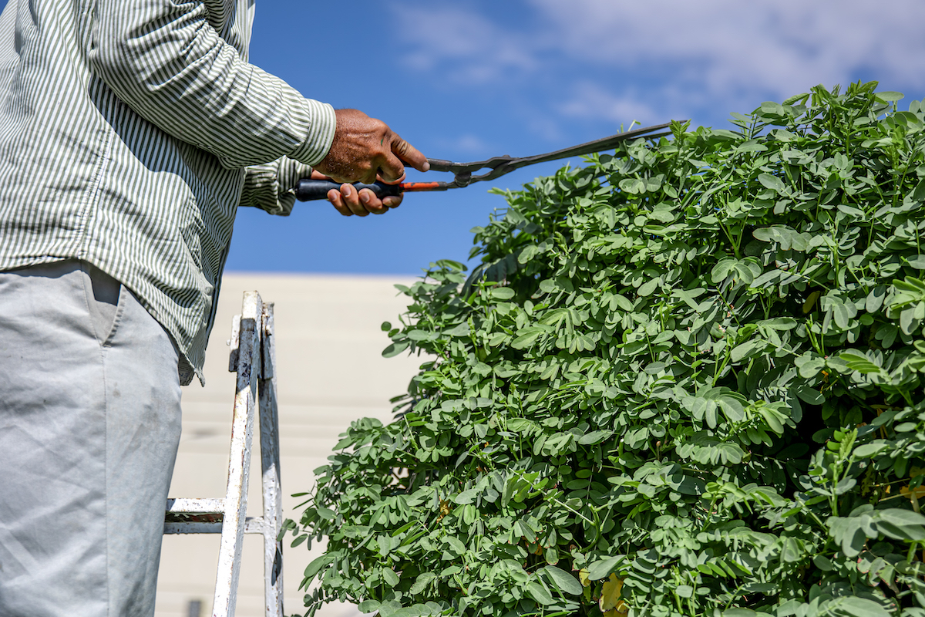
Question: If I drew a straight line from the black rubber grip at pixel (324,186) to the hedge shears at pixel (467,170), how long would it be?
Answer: 21.3cm.

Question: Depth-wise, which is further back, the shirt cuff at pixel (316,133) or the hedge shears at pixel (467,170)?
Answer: The hedge shears.

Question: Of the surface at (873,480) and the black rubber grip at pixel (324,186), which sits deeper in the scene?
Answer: The black rubber grip at pixel (324,186).

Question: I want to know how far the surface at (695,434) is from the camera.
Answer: 95.8cm.

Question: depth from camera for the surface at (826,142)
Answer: 98.2cm.

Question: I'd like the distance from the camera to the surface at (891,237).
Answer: 90.3cm.

